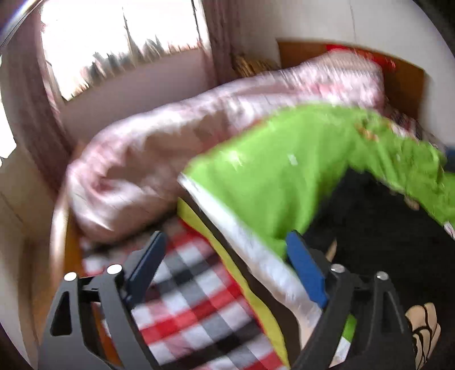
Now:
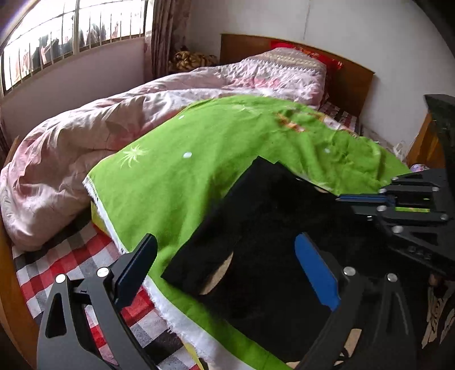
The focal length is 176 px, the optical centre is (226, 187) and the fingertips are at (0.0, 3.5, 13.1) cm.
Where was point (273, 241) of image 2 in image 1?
[366, 232]
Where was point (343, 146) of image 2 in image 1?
[409, 152]
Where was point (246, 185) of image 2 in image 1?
[344, 186]
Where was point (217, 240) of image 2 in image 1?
[327, 229]
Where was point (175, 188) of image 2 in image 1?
[287, 187]
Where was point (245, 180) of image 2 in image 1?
[344, 180]
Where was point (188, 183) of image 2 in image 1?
[298, 183]
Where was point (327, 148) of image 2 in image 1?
[398, 153]
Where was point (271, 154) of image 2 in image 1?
[358, 160]
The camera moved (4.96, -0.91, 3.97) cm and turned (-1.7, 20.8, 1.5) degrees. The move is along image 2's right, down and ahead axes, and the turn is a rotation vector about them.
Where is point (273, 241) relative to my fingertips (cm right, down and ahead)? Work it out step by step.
Same point in image 1: (366, 232)
Lens distortion: too large to triangulate
Depth by eye ≈ 13.8 cm
Right of the camera ≈ 4.0 cm
Down from the camera ≈ 4.5 cm
From the fingertips = (right, down, depth) - fingertips = (4.0, 4.5, 13.8) - (0.0, 3.5, 13.1) = (4.0, 1.0, 0.7) cm
Between the fingers? maybe
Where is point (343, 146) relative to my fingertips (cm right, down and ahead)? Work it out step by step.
Same point in image 1: (409, 152)
Lens distortion: too large to triangulate
Depth by eye ≈ 25.2 cm
Right of the camera ≈ 20.4 cm
Down from the camera ≈ -7.2 cm
From the fingertips = (right, down, depth) - fingertips = (20.4, -7.2, 25.2) - (0.0, 3.5, 13.1) = (20.4, -10.7, 12.1) cm
Between the fingers? no
